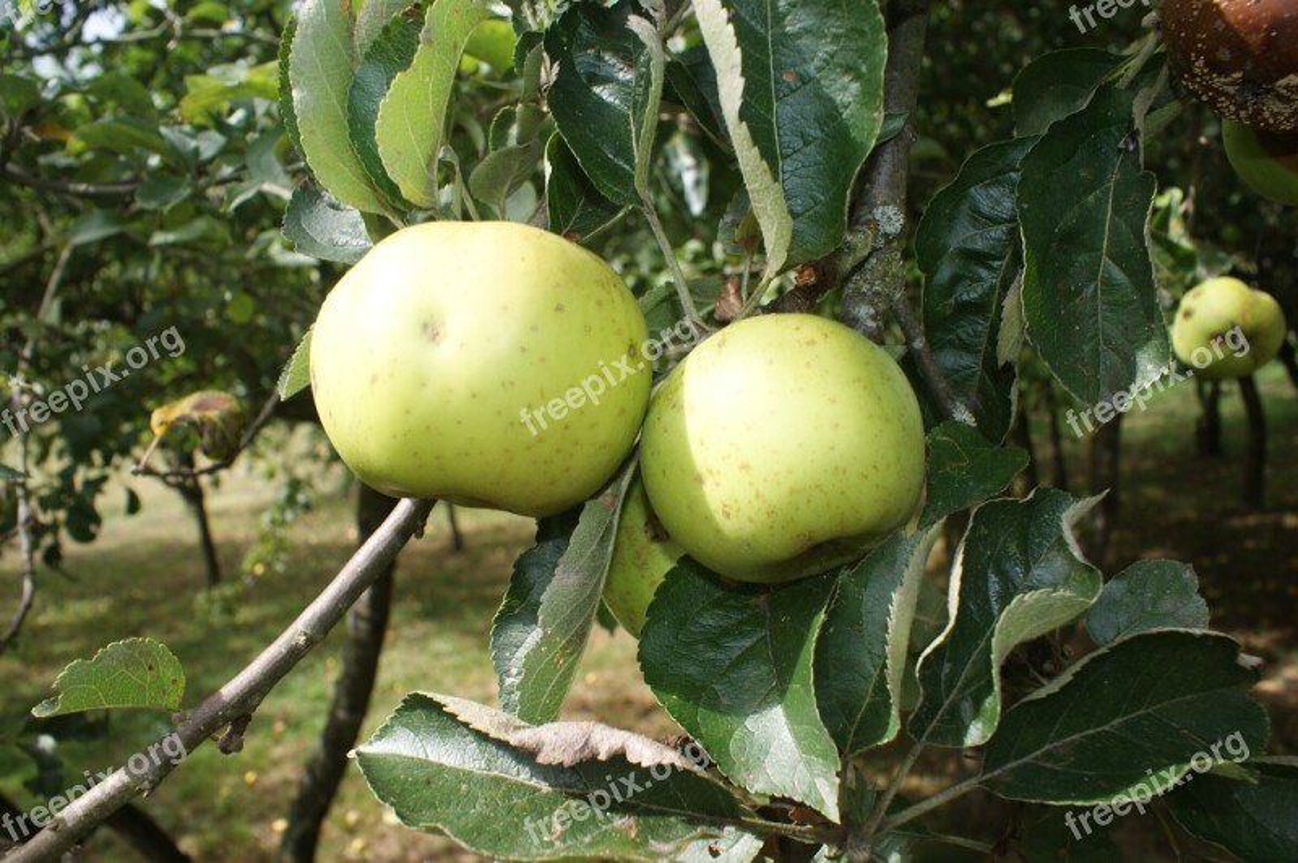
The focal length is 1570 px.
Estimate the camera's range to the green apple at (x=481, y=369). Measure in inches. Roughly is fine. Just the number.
15

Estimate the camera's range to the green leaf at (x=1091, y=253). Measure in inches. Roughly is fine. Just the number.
17

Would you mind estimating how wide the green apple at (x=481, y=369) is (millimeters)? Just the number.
81

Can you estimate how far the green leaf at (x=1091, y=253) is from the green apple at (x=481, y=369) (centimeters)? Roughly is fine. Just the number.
17

